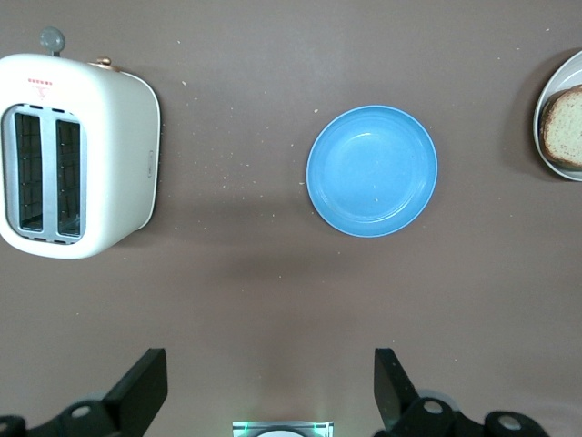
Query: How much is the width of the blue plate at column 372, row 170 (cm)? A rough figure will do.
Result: 20 cm.
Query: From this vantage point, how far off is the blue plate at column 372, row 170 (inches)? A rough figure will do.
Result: 21 in.
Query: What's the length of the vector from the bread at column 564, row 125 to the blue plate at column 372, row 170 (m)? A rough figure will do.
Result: 0.27 m.
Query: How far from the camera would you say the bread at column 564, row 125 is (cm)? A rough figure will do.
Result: 50 cm.
